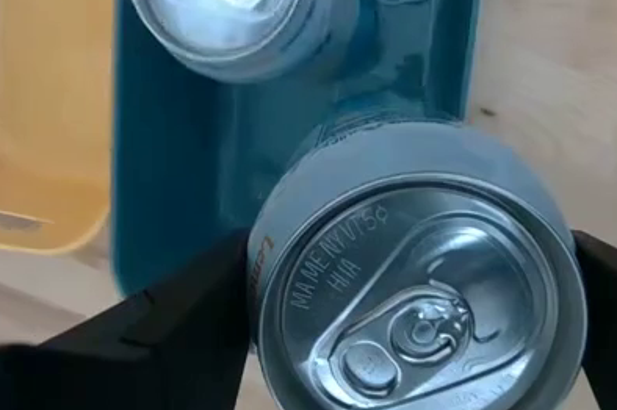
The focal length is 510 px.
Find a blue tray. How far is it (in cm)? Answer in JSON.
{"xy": [210, 136], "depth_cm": 25.1}
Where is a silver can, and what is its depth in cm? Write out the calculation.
Pixel: (418, 316)
Edges: (249, 279), (580, 279)
Size in the image = 580 − 249 = 331 px
Physical size ≈ 5.5 cm
Depth = focal length × physical size / size in the image = 510 × 5.5 / 331 = 8.5 cm
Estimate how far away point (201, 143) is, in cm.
24.4
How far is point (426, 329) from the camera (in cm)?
8.4
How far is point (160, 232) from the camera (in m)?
0.221
